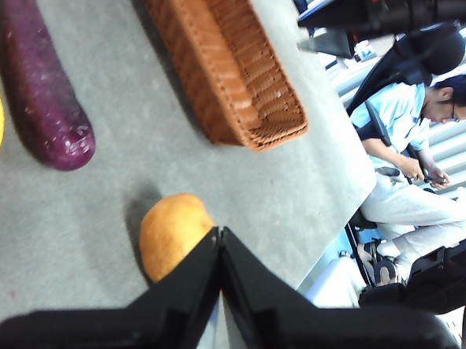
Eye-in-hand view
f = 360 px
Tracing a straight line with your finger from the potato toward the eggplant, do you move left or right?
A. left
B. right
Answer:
A
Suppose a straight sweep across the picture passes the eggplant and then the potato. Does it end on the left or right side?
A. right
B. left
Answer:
A
